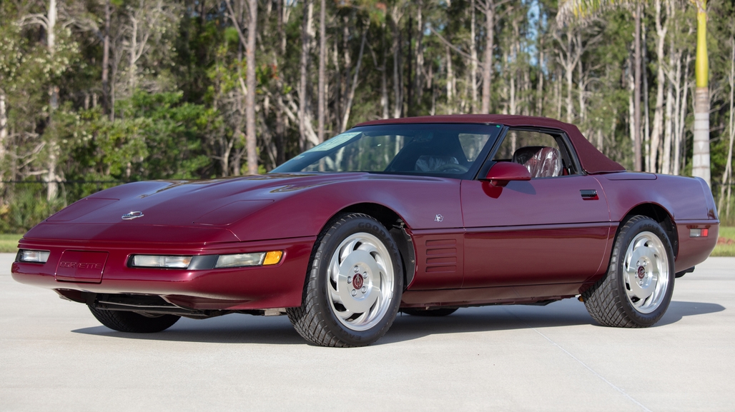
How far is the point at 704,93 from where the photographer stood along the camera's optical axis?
21219 mm

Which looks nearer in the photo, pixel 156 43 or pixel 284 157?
pixel 156 43

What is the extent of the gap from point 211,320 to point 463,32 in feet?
167

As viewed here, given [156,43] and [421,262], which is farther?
[156,43]

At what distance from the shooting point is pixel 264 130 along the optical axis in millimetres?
52594

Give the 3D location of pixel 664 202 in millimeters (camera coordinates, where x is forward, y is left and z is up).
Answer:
(7039, -2278, 27)

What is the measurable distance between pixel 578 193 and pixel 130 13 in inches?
1497

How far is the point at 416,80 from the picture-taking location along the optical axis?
195 feet

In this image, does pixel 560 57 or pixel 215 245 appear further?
pixel 560 57

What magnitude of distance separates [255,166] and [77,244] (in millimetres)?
23663

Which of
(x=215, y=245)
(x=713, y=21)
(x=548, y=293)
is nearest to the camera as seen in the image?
(x=215, y=245)

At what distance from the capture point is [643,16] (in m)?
53.3

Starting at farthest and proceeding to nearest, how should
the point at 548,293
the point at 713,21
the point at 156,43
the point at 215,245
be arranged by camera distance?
the point at 713,21, the point at 156,43, the point at 548,293, the point at 215,245

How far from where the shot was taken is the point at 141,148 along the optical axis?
34375mm

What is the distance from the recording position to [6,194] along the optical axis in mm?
25250

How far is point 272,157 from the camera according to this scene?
2228 inches

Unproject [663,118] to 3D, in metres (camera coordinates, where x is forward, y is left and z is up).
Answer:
(62.31, -20.07, 5.97)

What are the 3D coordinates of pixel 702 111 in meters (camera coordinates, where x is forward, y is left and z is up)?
(21.47, -7.84, 2.21)

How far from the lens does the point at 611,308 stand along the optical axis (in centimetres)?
658

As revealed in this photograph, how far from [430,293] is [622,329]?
1.78 metres

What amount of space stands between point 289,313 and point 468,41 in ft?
173

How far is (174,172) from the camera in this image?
132 ft

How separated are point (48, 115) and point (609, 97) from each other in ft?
109
